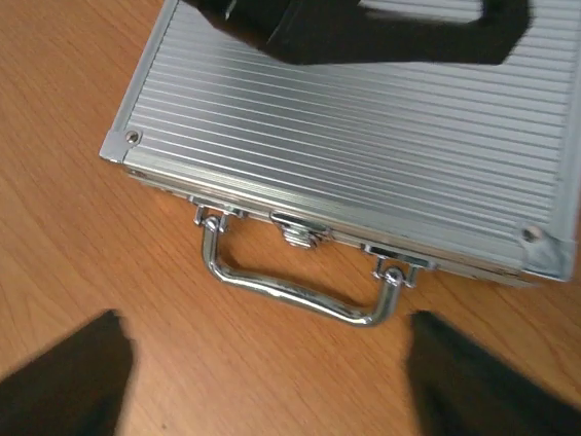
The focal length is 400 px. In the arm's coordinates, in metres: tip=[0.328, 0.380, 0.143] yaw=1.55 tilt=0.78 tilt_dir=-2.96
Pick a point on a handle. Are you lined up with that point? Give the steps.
Handle: pixel (284, 291)
Where the gripper would land if lowered vertically: (314, 325)
Error right in the image ≈ -0.013 m
Error up in the image ≈ 0.017 m
Image right, in the arm's axes = (cos(yaw), sin(yaw)) = (cos(1.55), sin(1.55)) = (0.021, 1.000)
Image up, in the arm's axes = (-sin(yaw), cos(yaw)) = (-1.000, 0.021)
Move = error right × image right + error up × image up = -0.013 × (0.021, 1.000) + 0.017 × (-1.000, 0.021) = (-0.017, -0.013) m
Target = tip + move = (0.328, 0.380) + (-0.017, -0.013) = (0.311, 0.367) m
Length of the move = √((-0.017)² + (-0.013)²) = 0.021 m
Lined up (within 0.02 m)? 0.021 ≥ 0.02, so no
